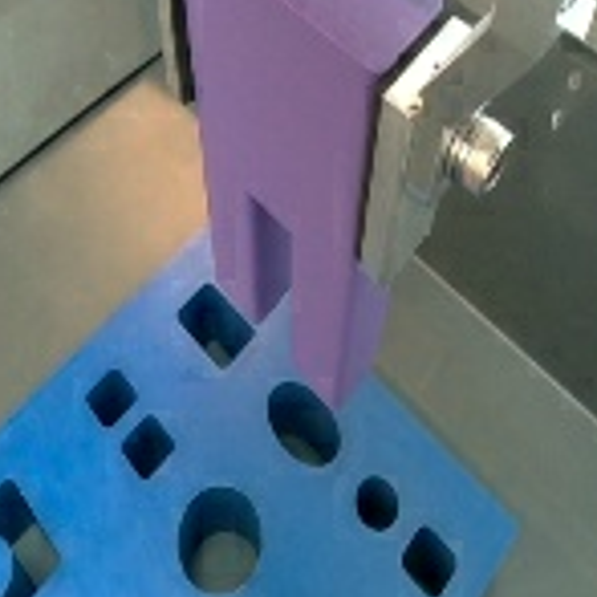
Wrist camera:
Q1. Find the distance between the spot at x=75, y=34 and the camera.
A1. 529 millimetres

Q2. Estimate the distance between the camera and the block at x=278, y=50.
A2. 122 millimetres

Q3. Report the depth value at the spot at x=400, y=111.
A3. 106 millimetres

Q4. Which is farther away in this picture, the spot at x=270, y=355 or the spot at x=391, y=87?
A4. the spot at x=270, y=355

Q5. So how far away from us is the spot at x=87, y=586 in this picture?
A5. 309 millimetres

